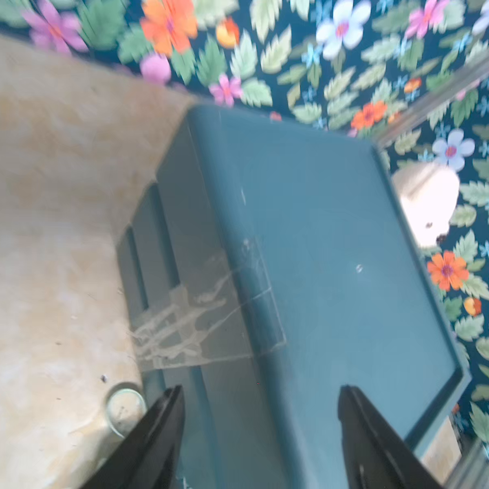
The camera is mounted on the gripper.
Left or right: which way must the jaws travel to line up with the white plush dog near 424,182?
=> right
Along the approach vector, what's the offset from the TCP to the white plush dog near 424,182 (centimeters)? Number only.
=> 34.7
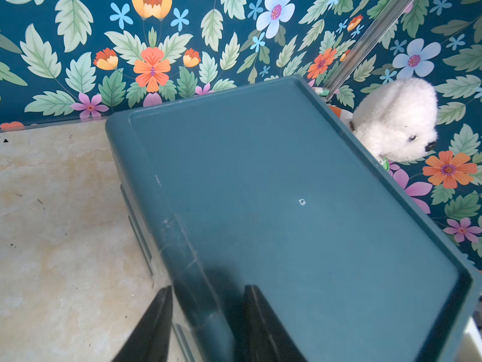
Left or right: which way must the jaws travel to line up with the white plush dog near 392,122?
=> right
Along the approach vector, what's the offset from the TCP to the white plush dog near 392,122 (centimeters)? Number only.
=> 26.1
